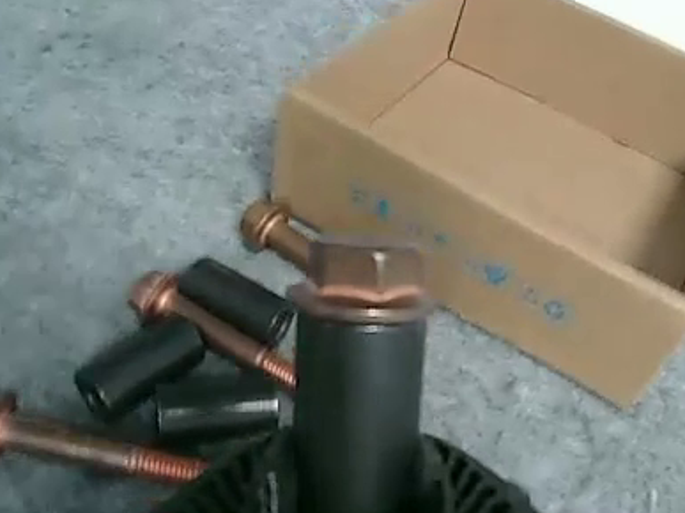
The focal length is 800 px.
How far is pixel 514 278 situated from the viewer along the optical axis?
9.89 inches

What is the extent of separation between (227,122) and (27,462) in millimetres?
163

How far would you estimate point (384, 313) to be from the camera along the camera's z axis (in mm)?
103

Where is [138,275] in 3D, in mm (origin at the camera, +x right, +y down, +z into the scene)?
(-68, 6, 272)

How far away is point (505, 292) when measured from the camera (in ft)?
0.84

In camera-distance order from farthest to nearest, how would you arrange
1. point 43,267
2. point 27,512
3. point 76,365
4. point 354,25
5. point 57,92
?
1. point 354,25
2. point 57,92
3. point 43,267
4. point 76,365
5. point 27,512

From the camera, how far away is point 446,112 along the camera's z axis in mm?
359

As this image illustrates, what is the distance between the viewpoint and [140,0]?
387 mm

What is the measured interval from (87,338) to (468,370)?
0.12 metres

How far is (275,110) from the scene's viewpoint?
0.35 m

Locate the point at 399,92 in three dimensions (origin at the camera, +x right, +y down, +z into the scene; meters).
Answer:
(0.025, -0.072, 0.353)

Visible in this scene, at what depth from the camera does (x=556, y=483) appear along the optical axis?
238mm

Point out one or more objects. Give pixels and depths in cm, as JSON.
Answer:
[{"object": "black sleeve", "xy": [351, 416], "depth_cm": 10.5}, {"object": "spare sleeves", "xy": [174, 370], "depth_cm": 23.7}]

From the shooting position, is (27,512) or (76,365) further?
(76,365)

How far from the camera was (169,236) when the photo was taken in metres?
0.29

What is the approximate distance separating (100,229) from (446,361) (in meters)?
0.13

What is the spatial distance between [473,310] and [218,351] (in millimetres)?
87

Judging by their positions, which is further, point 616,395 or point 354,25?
point 354,25
